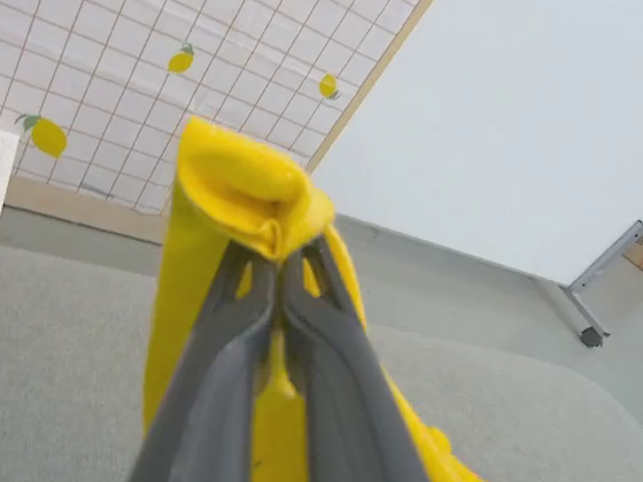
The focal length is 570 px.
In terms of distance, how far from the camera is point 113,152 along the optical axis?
2.818 feet

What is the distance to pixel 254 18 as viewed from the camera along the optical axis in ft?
2.55

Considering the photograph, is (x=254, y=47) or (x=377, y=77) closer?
(x=254, y=47)

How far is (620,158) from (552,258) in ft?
1.20

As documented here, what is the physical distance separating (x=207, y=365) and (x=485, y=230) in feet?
5.18

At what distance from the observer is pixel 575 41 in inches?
48.20

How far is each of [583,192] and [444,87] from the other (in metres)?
0.62

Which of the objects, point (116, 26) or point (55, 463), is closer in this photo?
point (55, 463)

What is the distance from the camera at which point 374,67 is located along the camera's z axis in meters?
0.90

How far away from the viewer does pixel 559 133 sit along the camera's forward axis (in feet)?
4.61

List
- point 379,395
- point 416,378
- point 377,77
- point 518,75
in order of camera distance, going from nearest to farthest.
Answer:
point 379,395 < point 416,378 < point 377,77 < point 518,75

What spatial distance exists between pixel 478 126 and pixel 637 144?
501 millimetres

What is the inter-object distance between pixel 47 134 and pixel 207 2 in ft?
1.04

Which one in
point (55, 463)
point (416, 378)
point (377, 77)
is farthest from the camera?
point (377, 77)

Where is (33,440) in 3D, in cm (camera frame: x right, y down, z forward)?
(-15.2, 10.6, 28.9)

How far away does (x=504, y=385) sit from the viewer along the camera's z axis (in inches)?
25.30

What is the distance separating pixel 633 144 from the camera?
59.49 inches

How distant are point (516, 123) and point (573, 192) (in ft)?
1.19

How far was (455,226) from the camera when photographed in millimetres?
1533

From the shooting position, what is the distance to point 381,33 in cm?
85.9

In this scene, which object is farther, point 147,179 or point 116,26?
point 147,179

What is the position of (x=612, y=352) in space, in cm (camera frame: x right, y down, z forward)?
(90.9, 34.6, 190.1)

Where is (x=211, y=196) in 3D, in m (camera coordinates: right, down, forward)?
(-0.019, -0.008, 0.095)
